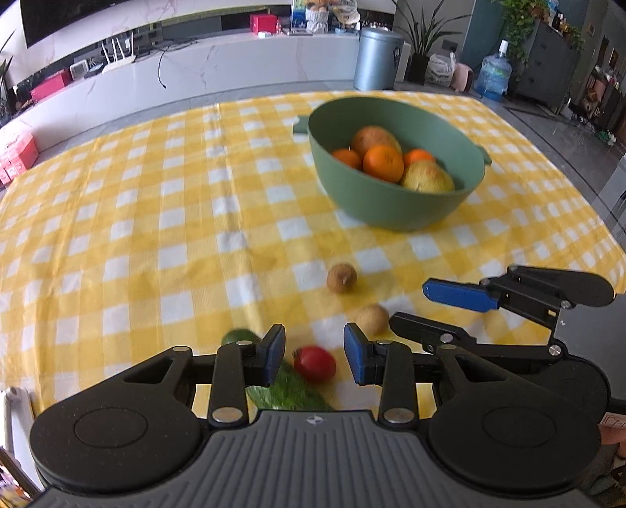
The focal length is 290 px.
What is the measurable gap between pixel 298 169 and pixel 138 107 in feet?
4.89

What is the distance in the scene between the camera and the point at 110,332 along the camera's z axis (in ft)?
0.68

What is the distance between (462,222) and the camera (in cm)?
31.8

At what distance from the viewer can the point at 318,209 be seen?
30.8 centimetres

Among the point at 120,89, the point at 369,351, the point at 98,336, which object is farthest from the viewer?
the point at 120,89

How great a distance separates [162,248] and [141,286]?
4.6cm

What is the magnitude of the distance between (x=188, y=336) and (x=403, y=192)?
0.684ft

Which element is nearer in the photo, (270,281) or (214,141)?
(270,281)

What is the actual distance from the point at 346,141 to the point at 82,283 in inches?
13.56

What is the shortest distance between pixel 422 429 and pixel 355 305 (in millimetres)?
190

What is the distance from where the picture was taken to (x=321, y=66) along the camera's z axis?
1456 mm

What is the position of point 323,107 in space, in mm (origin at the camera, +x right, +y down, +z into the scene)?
(10, -174, 299)

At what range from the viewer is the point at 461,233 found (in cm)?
30.6

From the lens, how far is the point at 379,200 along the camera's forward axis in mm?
240

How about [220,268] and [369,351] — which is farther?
[220,268]

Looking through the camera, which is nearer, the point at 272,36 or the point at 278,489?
the point at 278,489

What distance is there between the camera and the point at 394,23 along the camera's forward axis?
149.6 centimetres

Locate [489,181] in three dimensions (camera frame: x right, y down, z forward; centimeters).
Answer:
(26.8, -12.1, 37.9)

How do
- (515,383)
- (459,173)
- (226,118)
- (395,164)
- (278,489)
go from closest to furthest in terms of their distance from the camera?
(278,489)
(515,383)
(395,164)
(459,173)
(226,118)

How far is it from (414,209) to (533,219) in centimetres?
25.7

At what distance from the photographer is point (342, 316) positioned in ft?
0.78

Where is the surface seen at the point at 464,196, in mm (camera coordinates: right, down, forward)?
(137, -59, 237)

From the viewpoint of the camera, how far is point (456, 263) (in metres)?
0.28
